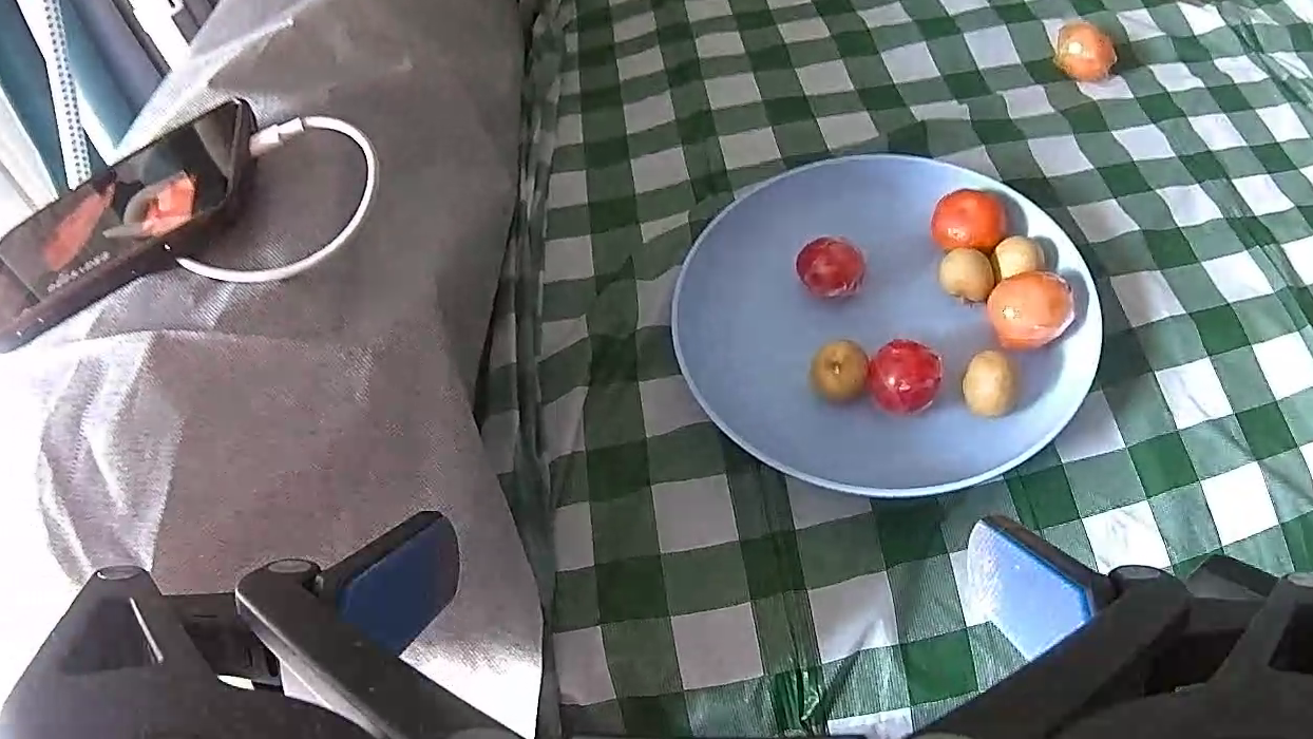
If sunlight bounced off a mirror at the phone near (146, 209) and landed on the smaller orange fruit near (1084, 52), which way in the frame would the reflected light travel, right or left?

right

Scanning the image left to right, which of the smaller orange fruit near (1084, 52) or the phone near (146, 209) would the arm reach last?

the smaller orange fruit

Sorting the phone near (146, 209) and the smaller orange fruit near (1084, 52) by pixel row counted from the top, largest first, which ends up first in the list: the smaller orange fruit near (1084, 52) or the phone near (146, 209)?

the phone

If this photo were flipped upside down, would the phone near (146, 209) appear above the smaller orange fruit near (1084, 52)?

yes

